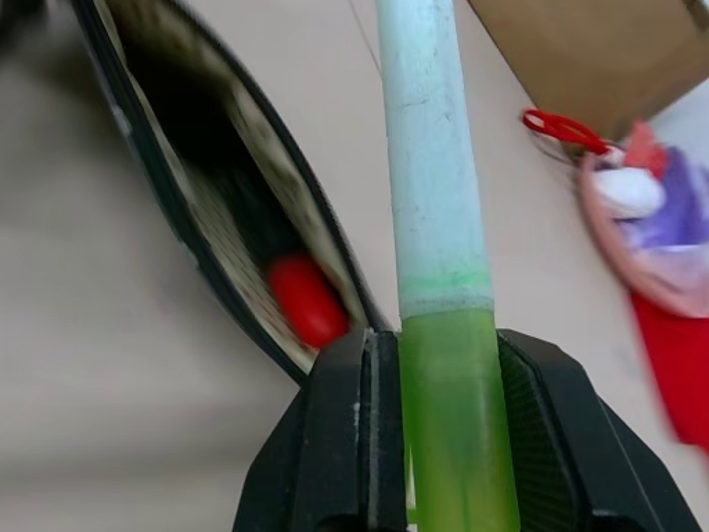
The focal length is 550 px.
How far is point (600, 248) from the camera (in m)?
0.483
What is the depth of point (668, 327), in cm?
46.8
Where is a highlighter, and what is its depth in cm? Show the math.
Location: (438, 277)
Endpoints: (397, 259), (485, 248)
Apparent size = sqrt((485 - 397)**2 + (259 - 248)**2) = 89 px
True size ~ 1.5 cm
Depth = focal length * true size / apparent size = 550 * 1.5 / 89 = 9.3 cm
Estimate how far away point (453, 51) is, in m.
0.108
